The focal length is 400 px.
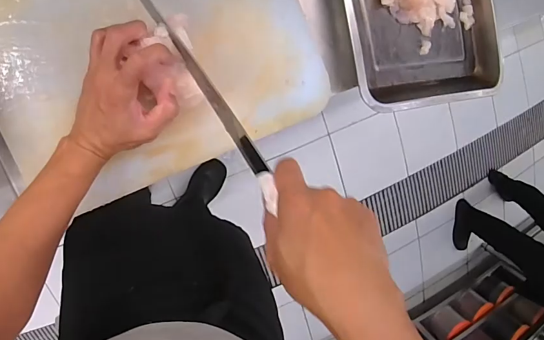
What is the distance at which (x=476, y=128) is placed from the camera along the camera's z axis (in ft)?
5.323

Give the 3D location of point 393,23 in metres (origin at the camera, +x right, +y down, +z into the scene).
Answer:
(0.183, -0.205, 0.526)

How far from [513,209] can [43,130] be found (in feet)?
6.625

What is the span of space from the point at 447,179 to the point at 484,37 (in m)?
1.225

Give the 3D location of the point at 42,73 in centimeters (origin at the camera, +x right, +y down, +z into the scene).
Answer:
(-25.3, -11.5, 38.5)

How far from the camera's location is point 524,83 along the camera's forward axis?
65.32 inches

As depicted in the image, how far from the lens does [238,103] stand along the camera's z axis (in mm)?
465

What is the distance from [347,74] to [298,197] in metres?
0.299

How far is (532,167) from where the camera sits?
178.0 centimetres

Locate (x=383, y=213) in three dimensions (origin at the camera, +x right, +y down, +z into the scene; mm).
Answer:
(493, 182, 1687)

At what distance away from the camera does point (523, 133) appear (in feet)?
5.630

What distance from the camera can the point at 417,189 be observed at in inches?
65.01

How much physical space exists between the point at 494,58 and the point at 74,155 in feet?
2.037

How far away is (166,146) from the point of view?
0.448 metres

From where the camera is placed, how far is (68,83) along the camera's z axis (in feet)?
1.303

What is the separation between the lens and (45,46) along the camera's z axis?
381 millimetres

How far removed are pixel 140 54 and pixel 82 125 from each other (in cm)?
10.4
